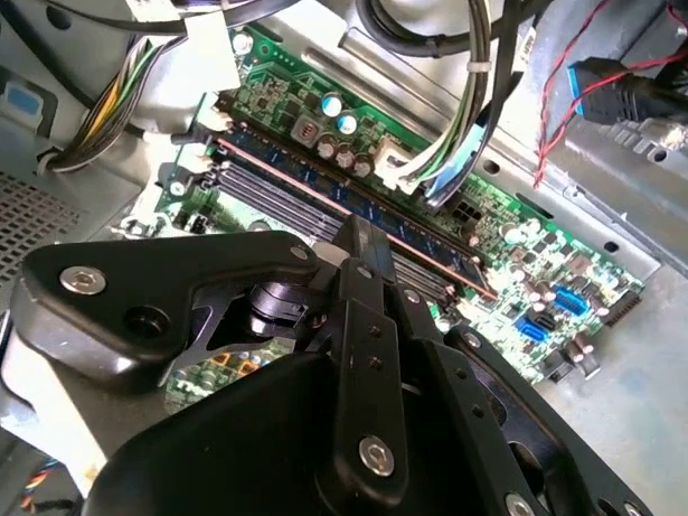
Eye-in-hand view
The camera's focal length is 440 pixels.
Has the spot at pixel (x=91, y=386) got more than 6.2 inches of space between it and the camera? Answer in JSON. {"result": false}
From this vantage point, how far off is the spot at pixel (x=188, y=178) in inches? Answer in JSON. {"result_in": 7.5}
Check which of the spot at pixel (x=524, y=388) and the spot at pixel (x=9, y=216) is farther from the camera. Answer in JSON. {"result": "spot at pixel (x=9, y=216)"}
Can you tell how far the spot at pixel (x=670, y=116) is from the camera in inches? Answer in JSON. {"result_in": 5.6}
